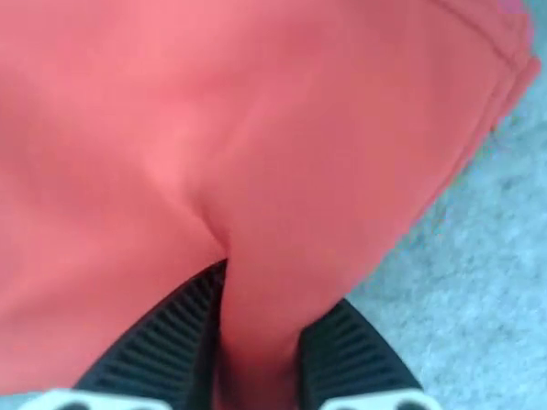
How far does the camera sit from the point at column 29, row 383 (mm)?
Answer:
Roughly 158 mm.
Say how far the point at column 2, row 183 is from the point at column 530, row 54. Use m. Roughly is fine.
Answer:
I get 0.17 m.
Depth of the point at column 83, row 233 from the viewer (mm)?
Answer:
Looks like 144 mm.
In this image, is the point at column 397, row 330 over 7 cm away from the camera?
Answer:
yes
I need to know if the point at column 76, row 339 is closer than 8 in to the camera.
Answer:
yes
